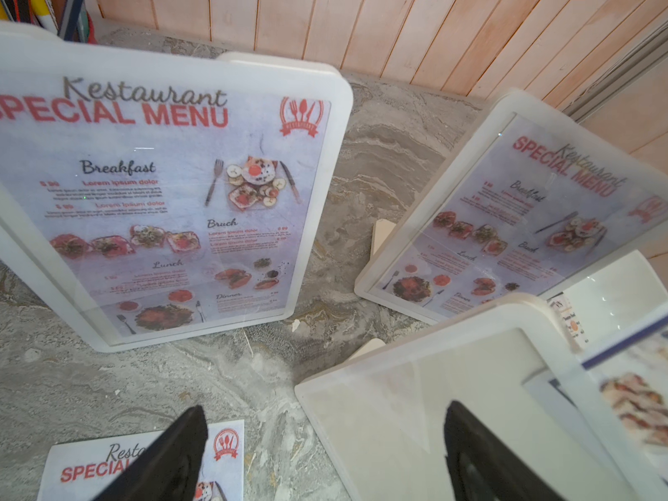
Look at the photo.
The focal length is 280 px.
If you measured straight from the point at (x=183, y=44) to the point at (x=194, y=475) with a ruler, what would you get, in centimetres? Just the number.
46
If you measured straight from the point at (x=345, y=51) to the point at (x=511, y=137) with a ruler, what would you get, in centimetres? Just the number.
37
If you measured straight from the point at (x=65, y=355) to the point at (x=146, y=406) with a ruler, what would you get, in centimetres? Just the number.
8
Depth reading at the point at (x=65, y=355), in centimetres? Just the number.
22
